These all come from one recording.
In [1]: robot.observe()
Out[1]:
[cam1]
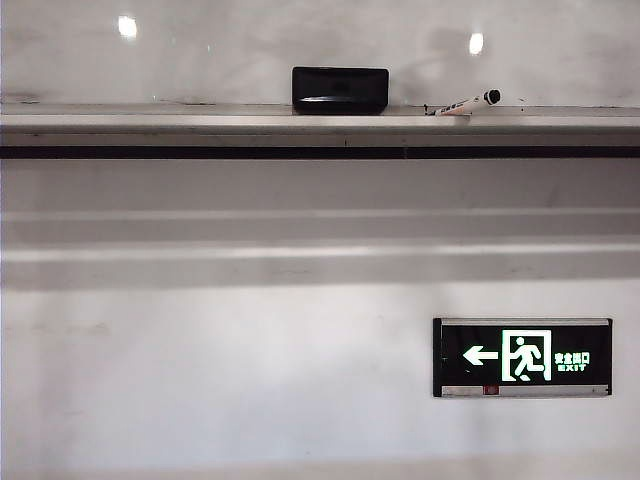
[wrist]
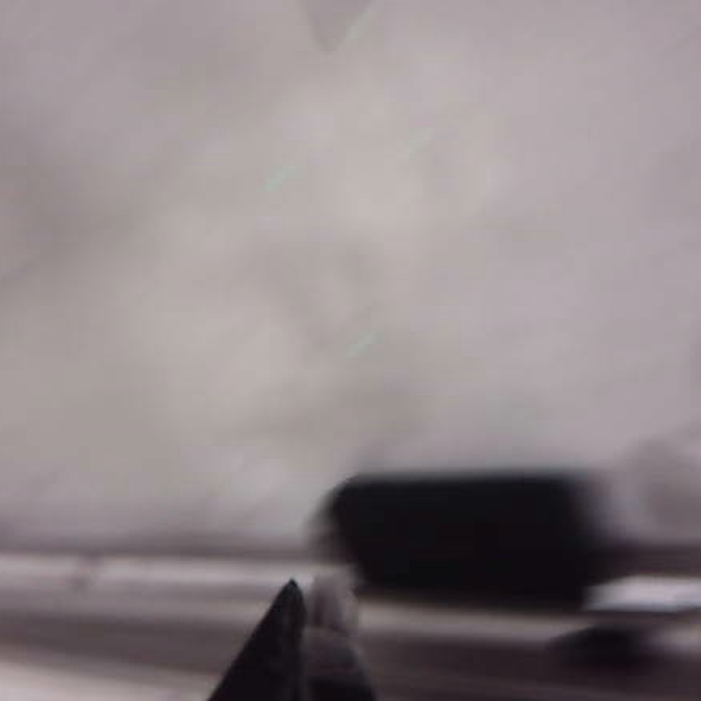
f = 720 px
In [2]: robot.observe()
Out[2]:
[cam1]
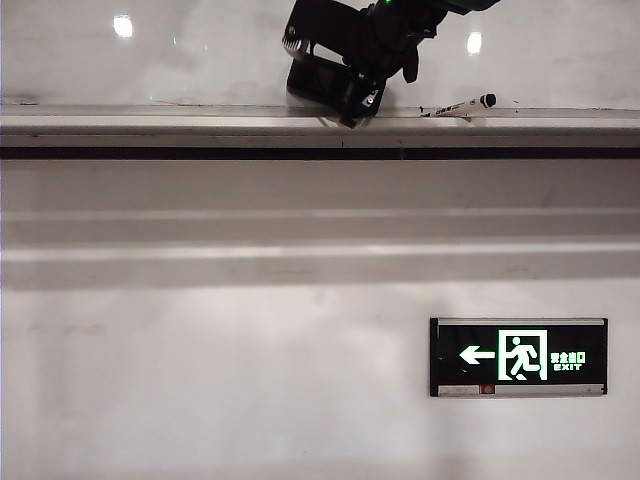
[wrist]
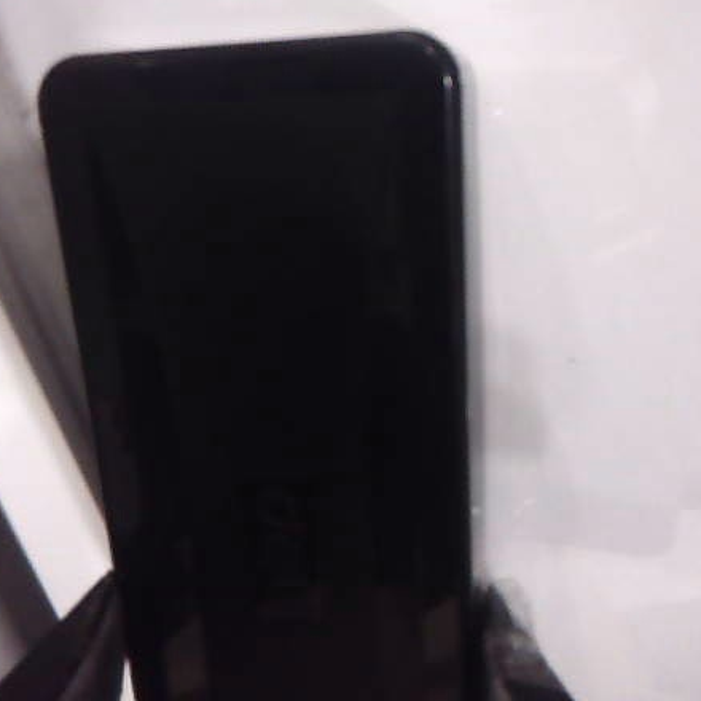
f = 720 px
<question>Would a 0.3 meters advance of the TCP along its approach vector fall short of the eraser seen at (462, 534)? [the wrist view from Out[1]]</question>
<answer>No.</answer>
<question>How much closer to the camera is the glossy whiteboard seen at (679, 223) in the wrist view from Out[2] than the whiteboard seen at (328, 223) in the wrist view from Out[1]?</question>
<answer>0.207 meters.</answer>
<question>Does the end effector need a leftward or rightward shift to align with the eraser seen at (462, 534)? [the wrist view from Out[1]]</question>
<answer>Right.</answer>
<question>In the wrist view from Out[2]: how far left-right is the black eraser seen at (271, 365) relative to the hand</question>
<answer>Left 0.005 meters.</answer>
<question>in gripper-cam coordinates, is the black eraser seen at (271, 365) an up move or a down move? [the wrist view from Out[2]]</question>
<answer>Up.</answer>
